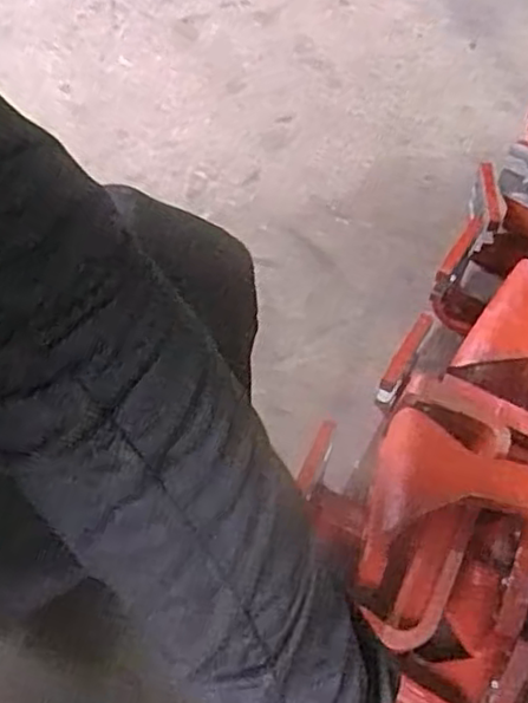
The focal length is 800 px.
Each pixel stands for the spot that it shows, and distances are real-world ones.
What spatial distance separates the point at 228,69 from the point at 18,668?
2.392 feet

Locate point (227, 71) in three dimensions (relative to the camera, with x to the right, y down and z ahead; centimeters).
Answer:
(-4.6, -35.7, 101.1)

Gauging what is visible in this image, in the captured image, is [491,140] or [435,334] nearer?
[435,334]

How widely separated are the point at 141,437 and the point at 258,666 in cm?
8.5

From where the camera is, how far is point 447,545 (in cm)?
52.9

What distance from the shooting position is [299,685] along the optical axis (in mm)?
260

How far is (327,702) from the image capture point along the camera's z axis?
0.267m

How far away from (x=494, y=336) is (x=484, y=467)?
0.122 metres

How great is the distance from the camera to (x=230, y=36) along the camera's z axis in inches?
42.60

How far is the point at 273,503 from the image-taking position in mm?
257

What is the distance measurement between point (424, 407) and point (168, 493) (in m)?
0.342

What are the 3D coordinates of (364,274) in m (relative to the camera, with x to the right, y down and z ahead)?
(0.110, -0.084, 0.863)

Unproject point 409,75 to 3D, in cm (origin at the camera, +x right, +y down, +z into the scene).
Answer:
(18.9, -36.0, 102.0)

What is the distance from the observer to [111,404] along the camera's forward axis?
219 mm

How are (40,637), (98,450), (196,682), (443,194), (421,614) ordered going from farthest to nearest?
(443,194) → (40,637) → (421,614) → (196,682) → (98,450)

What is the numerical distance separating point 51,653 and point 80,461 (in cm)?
49.0

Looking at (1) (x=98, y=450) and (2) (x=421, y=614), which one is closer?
(1) (x=98, y=450)

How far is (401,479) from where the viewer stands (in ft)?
1.675

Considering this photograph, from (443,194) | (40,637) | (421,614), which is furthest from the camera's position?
(443,194)

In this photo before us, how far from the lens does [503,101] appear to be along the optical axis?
1007 mm

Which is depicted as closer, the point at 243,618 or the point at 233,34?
the point at 243,618

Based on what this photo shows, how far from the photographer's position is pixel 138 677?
64.4cm

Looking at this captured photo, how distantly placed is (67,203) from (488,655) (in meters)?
0.447
